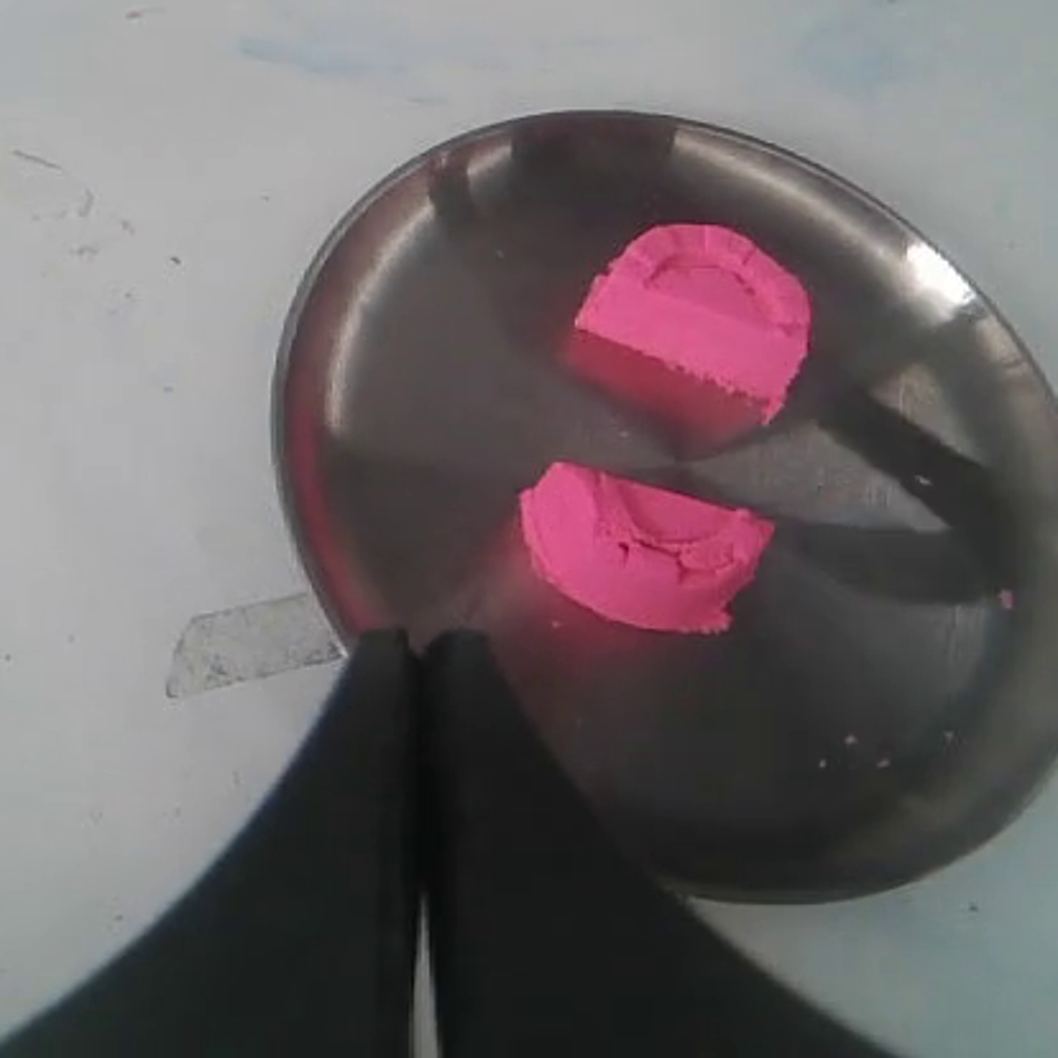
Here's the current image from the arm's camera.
(1) open gripper how much for the pink dough at <650, 558> in m?
Solution: 0.037
(2) Distance of the pink dough at <650, 558> from the lens in m?
Solution: 0.336
(3) Longest visible extent of the pink dough at <650, 558> in m?
Solution: 0.064
